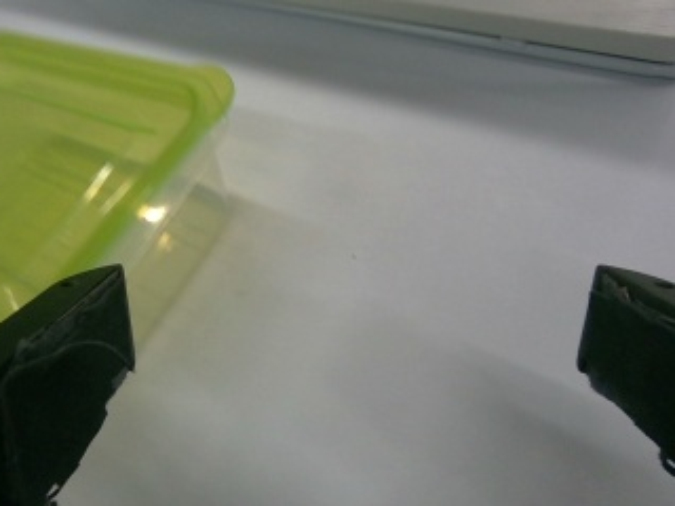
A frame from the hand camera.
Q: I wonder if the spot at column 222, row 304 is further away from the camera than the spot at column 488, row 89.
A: no
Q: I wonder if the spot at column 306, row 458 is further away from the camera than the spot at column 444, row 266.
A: no
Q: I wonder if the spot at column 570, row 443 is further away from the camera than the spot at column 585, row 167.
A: no
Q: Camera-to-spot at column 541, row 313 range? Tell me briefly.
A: That's 13.3 cm.
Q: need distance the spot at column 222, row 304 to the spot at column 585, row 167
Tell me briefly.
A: roughly 12.9 cm
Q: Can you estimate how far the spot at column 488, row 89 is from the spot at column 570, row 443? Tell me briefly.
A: It's about 12.8 cm.
